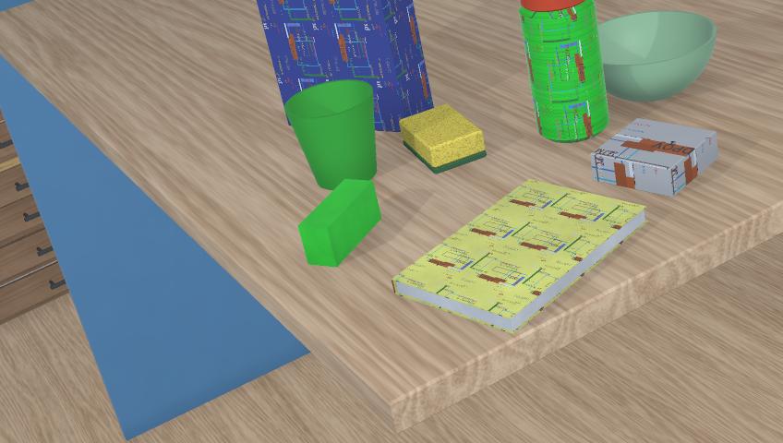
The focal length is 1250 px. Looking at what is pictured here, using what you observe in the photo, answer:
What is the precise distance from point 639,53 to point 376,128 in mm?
287

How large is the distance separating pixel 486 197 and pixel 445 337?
0.724 ft

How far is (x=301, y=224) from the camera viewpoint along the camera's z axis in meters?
1.083

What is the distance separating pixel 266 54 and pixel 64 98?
265 millimetres

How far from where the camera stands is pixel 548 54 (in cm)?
116.1

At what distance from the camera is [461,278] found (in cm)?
100.2

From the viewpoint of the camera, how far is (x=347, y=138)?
118.3cm

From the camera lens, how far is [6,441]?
248.5 cm

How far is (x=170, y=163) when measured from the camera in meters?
1.353

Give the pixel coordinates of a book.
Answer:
[520, 254]

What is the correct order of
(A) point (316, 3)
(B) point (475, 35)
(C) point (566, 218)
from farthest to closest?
(B) point (475, 35) → (A) point (316, 3) → (C) point (566, 218)

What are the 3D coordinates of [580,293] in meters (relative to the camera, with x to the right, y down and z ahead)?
(0.147, 0.056, 0.976)

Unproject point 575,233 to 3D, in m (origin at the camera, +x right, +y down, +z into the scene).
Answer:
(0.151, 0.009, 1.028)

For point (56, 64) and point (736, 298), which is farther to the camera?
point (736, 298)

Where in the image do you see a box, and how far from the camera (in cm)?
[655,156], 108.9 cm

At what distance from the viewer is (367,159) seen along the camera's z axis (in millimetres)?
1208

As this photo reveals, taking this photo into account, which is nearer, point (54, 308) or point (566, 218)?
point (566, 218)

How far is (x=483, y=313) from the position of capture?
96.2 cm

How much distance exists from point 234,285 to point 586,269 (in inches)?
58.35
